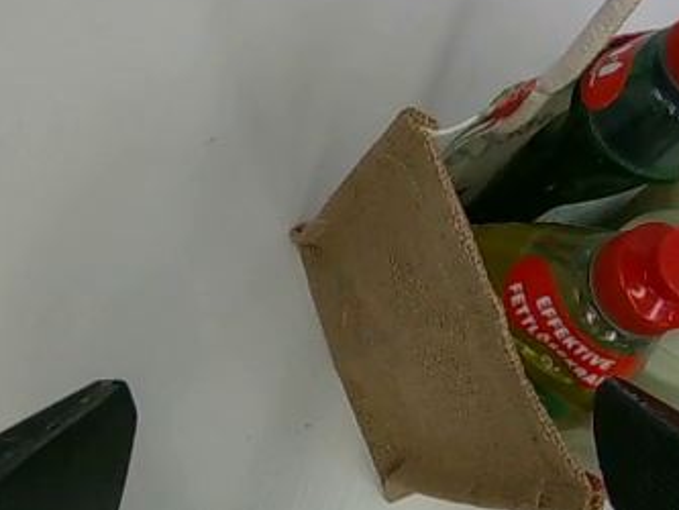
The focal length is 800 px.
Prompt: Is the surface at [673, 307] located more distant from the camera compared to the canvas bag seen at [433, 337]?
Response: nope

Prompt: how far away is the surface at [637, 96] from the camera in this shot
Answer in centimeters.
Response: The surface at [637, 96] sits about 24.6 centimeters away.

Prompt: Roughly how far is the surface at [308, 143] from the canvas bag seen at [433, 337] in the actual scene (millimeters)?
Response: Close to 150 millimeters.

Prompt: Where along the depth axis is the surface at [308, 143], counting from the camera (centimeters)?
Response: Around 40.1 centimeters.

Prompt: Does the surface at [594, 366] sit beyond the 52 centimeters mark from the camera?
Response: nope

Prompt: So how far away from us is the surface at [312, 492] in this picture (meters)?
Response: It's about 0.364 meters away.

